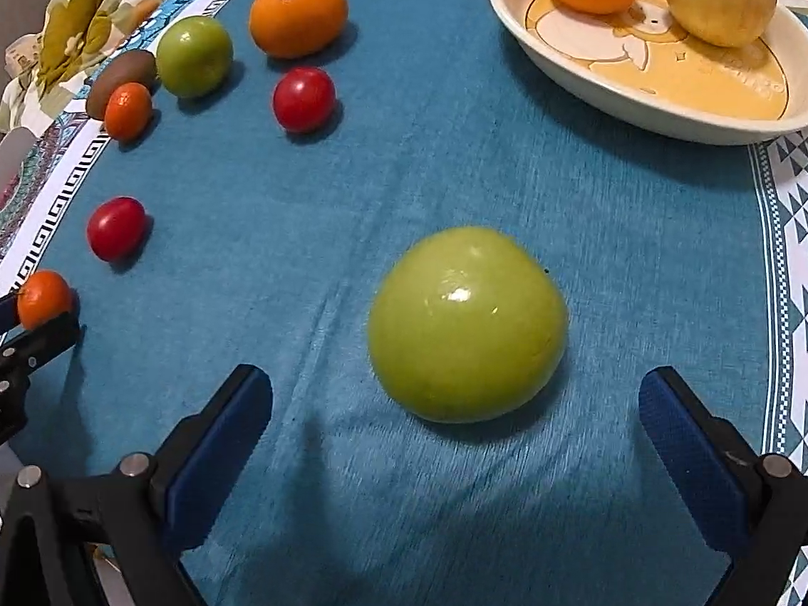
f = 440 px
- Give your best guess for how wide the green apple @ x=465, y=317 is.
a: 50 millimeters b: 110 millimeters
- a
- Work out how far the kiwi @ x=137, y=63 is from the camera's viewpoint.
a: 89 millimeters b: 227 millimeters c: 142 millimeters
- b
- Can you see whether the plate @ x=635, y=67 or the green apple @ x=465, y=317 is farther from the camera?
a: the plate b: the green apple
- a
